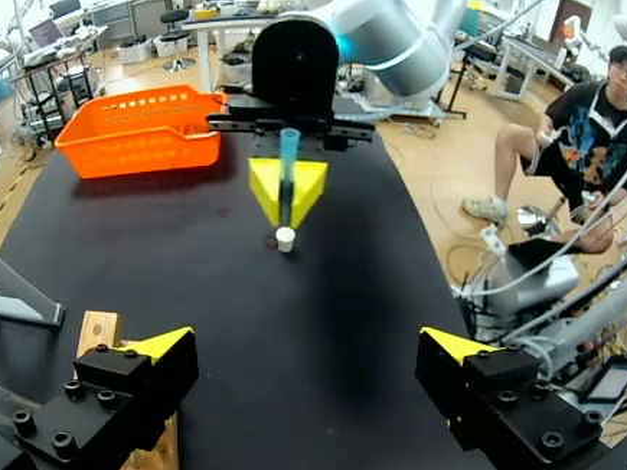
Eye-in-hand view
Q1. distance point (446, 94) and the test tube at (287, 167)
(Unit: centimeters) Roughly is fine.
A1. About 301 cm.

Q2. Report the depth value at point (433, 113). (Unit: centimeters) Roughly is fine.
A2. About 206 cm.

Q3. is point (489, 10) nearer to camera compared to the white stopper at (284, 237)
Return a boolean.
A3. False

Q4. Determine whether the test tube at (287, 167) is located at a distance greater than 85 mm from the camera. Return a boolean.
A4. True

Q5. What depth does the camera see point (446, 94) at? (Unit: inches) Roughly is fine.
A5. About 100 in.

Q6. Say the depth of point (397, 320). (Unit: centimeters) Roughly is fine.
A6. About 33 cm.

